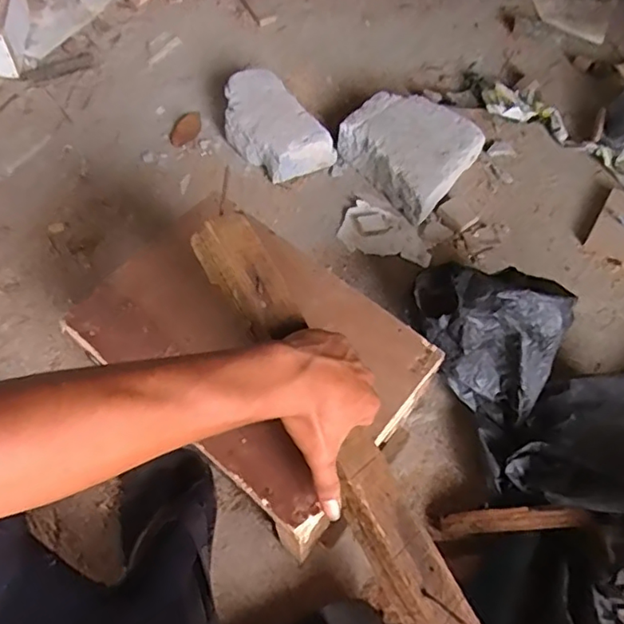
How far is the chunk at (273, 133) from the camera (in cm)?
96.2
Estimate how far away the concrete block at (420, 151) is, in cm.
94.9
